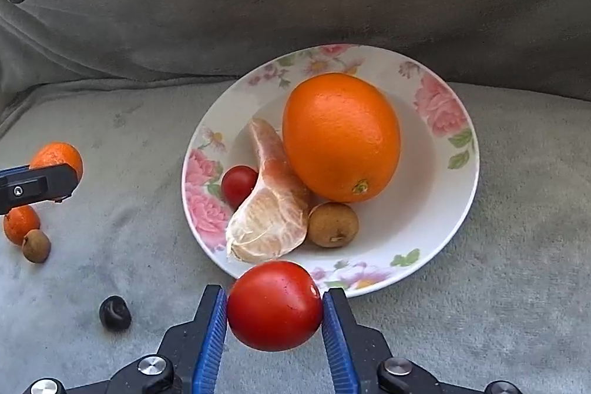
<question>If a photographer sorted just the cherry tomato located at (238,183) and the red tomato located at (274,304) into near and far layers, would the cherry tomato located at (238,183) go in the foreground or the background?</question>
<answer>the background</answer>
<question>Sliding the dark fruit located at (114,312) straight sideways out of the frame, which way is the shorter trip, right or left?</question>
<answer>left</answer>
<question>If this image loads line by line from the top down, which of the red tomato located at (274,304) or the peeled citrus segment appears on screen first?</question>
<answer>the peeled citrus segment</answer>
<question>Would the lens need a longer focus distance for the red tomato located at (274,304) than for the dark fruit located at (114,312)?</question>
<answer>no</answer>
<question>Taking min over x of the image's centre point and the plate located at (456,186), which would be picked, the object or the centre?</question>
<answer>the centre</answer>
